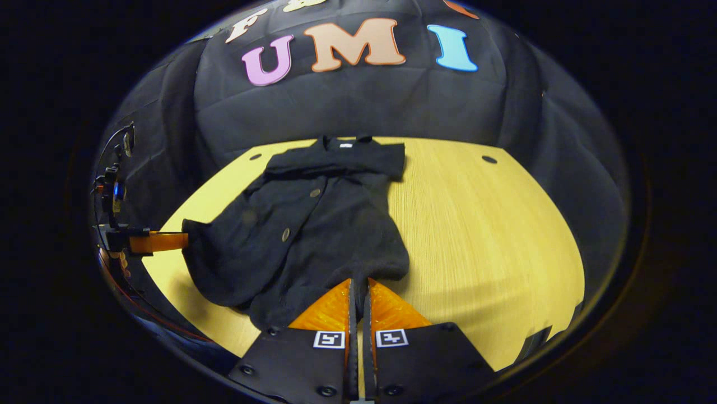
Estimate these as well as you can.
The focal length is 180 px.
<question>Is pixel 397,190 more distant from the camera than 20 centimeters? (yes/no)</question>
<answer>Yes.</answer>
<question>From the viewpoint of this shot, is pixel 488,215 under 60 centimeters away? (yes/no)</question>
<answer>Yes.</answer>
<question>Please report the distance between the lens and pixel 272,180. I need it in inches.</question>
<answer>Approximately 16.7 inches.</answer>
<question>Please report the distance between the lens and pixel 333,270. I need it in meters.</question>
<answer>Approximately 0.233 meters.</answer>
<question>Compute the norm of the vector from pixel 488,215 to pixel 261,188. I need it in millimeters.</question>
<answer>Approximately 496 millimeters.</answer>
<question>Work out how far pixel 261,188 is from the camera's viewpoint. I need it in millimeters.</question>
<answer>Approximately 403 millimeters.</answer>
